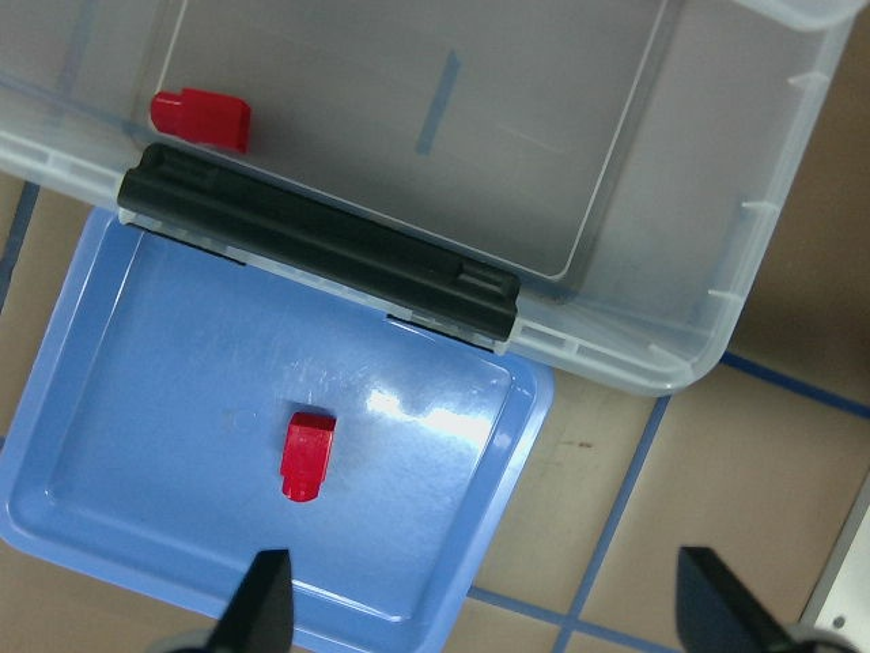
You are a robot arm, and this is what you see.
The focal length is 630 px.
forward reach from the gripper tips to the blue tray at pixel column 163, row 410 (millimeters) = 285
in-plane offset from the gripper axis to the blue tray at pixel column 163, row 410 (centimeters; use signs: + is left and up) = (20.8, -3.0)
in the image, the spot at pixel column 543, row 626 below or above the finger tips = below
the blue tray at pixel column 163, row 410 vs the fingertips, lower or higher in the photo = higher
